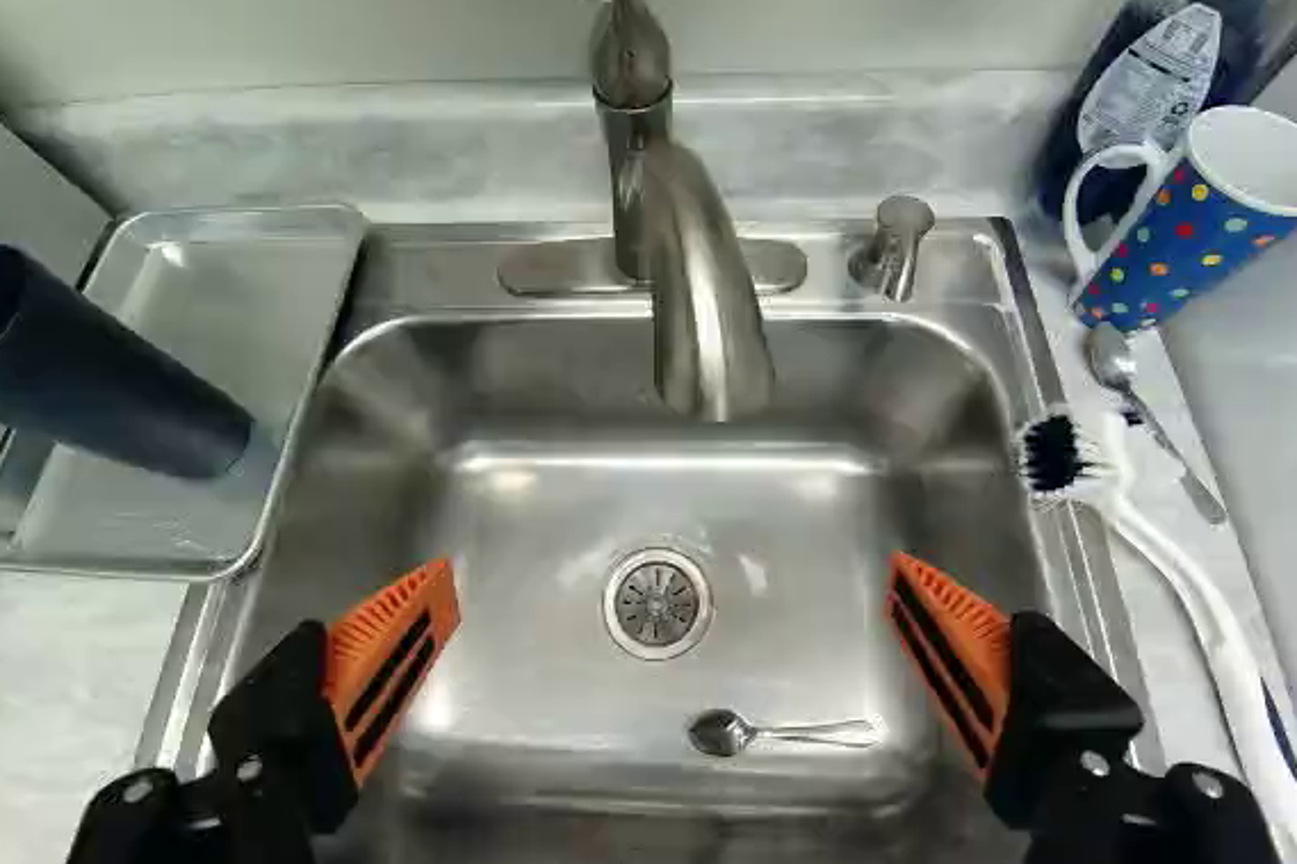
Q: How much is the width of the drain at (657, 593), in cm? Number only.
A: 11.0
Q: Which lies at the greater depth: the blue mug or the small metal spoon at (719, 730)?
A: small metal spoon
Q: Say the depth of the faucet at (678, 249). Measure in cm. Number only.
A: 21.9
